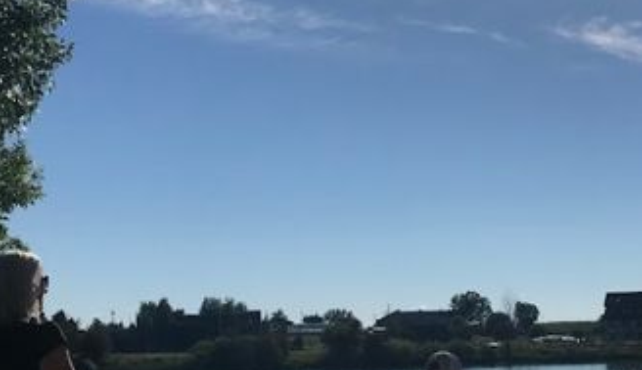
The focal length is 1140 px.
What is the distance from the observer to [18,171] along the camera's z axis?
24213 millimetres

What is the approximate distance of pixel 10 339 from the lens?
16.8 feet

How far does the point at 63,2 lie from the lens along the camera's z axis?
19.0 metres

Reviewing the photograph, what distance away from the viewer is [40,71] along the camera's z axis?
1895 centimetres
